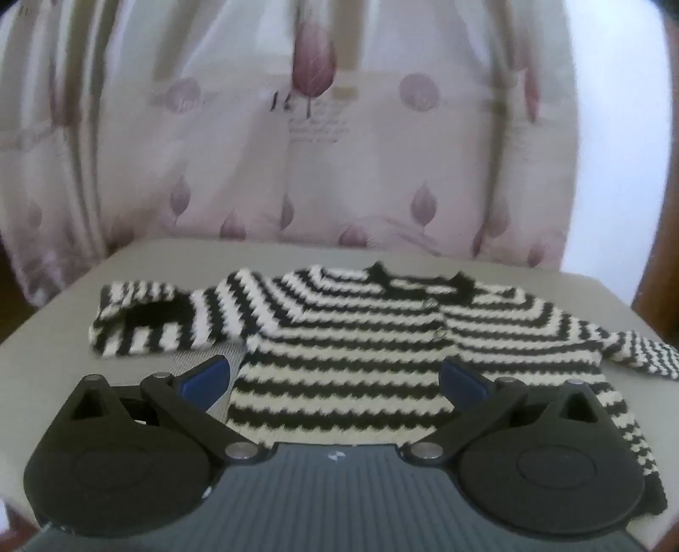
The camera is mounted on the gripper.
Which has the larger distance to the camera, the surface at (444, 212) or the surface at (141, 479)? the surface at (444, 212)
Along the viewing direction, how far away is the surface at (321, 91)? 536 mm
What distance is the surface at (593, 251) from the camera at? 696 mm
